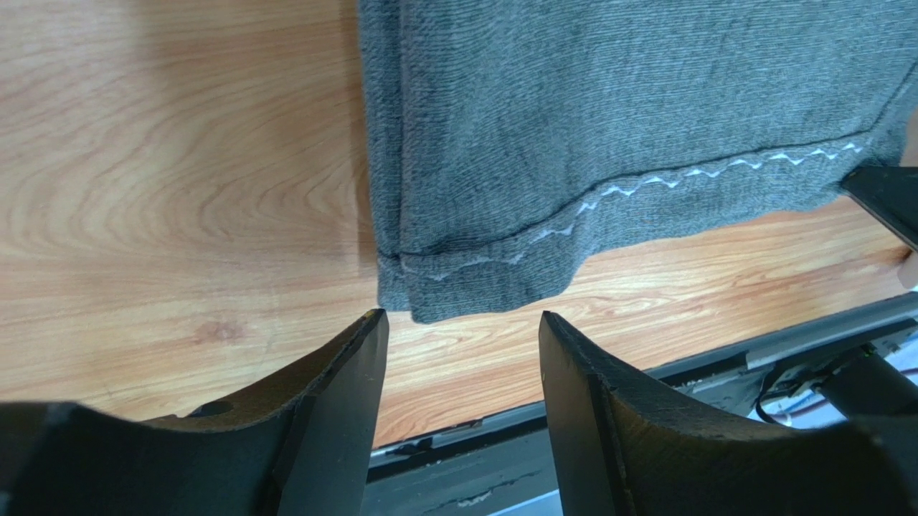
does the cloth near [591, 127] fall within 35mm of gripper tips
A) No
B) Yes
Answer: A
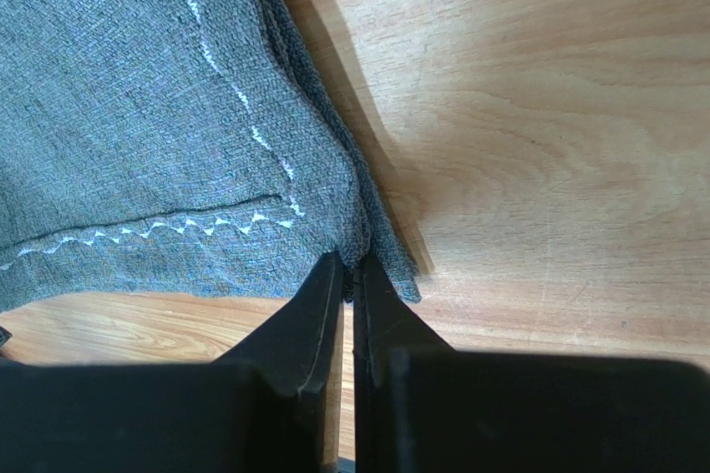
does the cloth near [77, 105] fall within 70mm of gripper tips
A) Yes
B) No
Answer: B
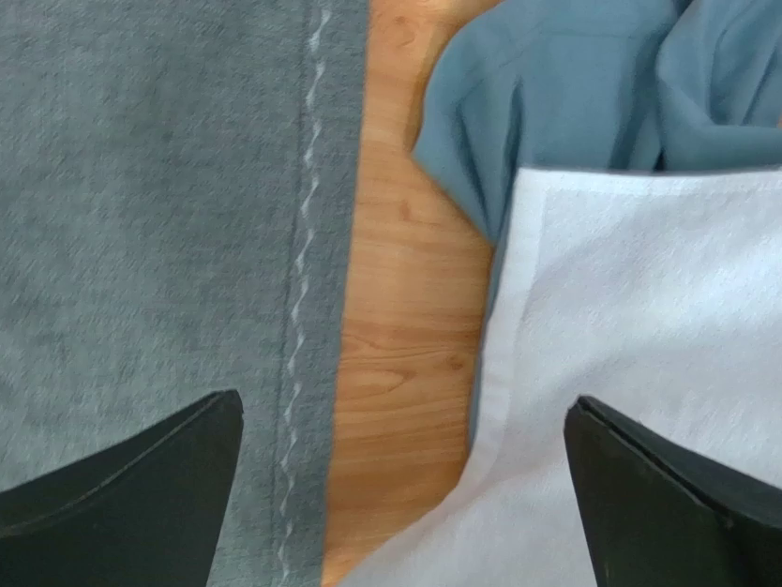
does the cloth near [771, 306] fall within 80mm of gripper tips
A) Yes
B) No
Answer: B
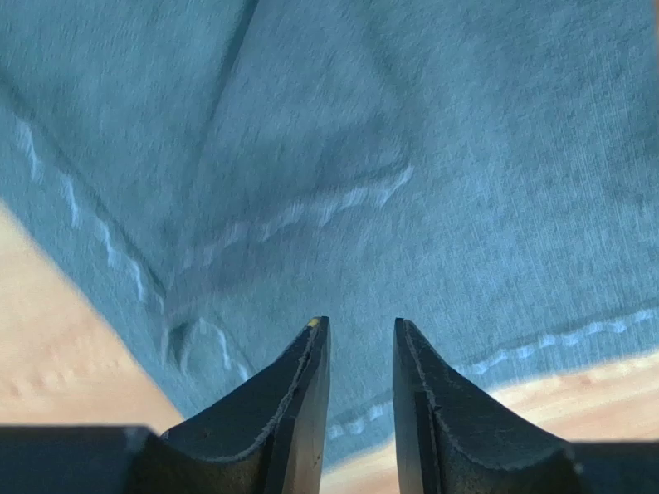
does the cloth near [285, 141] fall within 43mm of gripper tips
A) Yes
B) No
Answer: B
